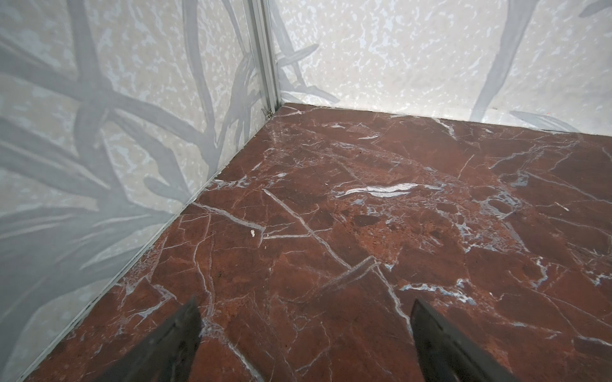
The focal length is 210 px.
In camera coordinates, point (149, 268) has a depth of 0.21m.
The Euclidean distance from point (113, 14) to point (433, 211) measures 0.38m.
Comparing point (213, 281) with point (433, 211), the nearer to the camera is point (213, 281).
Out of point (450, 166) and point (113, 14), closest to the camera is point (113, 14).
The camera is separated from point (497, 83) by 0.34m.
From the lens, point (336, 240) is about 0.22m away.
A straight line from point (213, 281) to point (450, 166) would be 0.30m long.
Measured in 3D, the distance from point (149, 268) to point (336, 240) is 0.19m.
